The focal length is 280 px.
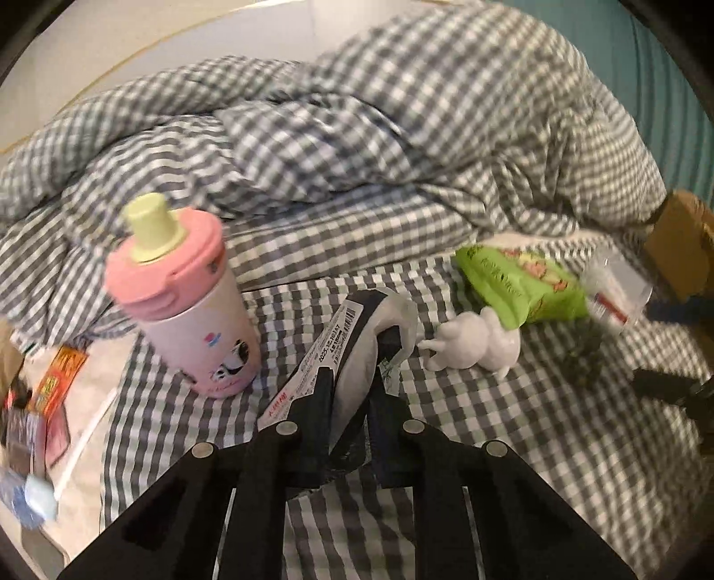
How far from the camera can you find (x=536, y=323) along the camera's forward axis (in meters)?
0.217

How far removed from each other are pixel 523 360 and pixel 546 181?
0.255 meters

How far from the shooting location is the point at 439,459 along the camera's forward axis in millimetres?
60

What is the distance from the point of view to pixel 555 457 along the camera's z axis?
132 mm

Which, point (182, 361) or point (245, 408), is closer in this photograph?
point (182, 361)

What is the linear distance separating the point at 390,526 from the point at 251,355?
16.2cm

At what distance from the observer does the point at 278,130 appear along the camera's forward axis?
0.606ft

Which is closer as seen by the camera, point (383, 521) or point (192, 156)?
point (383, 521)

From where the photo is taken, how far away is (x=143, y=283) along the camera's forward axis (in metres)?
0.114

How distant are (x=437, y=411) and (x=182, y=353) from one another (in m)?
0.179

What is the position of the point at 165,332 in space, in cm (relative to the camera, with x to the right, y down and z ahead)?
(-10.8, 1.6, 13.8)

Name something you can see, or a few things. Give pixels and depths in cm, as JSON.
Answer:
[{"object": "pink bottle", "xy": [187, 299], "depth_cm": 13.1}, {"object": "checked bedsheet", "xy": [512, 424], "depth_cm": 15.9}]

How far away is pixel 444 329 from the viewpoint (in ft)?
0.592

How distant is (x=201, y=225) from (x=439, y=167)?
0.694 ft

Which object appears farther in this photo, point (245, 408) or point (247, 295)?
point (247, 295)

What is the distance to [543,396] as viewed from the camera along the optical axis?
0.167m

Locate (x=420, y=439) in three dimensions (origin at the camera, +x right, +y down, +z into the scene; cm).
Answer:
(2.1, 3.8, 7.0)

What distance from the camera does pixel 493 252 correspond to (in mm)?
212
